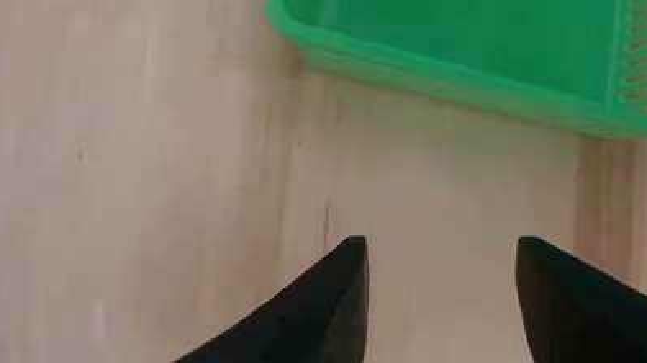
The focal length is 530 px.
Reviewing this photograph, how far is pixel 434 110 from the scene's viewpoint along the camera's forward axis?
18.9 centimetres

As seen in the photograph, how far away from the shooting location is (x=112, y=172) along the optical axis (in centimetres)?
17.0

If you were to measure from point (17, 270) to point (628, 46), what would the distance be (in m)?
0.226

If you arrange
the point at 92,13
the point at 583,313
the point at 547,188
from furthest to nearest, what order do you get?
the point at 547,188 > the point at 92,13 > the point at 583,313

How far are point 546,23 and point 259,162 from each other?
0.408 feet

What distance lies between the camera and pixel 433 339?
185 millimetres

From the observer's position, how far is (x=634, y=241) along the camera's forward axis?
20.1 cm

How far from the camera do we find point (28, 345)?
165mm

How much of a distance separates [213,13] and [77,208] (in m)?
0.073

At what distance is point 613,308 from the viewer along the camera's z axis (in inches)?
2.69

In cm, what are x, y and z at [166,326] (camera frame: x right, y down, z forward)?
(-4.7, 4.4, 17.1)

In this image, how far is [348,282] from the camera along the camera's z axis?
83 millimetres

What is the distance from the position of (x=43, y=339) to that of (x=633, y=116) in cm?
18.2

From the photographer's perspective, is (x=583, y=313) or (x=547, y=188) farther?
(x=547, y=188)

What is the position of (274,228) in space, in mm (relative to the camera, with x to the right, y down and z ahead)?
(-15, 15, 178)

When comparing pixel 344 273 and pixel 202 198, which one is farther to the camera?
pixel 202 198

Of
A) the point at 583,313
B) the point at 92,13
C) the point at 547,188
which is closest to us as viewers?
the point at 583,313

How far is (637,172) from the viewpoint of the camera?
20.3cm

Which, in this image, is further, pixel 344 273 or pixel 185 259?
pixel 185 259

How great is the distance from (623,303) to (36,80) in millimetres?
166

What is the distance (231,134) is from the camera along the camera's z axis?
0.177m

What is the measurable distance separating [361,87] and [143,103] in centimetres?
7.0

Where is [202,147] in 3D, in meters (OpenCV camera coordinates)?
(-0.037, -0.011, 0.175)
